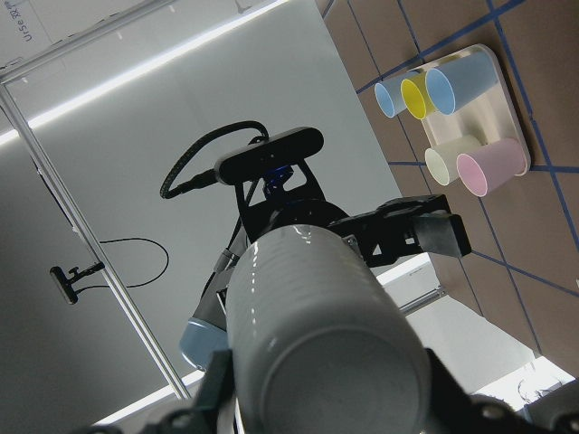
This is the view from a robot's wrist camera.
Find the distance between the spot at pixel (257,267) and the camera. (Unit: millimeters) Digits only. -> 182
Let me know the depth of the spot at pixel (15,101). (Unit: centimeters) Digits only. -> 120.3
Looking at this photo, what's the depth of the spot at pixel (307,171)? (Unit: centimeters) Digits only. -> 32.8
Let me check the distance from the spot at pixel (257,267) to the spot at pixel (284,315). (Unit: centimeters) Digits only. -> 4.8
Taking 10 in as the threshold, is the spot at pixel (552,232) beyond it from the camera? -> yes
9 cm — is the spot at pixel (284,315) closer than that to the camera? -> no
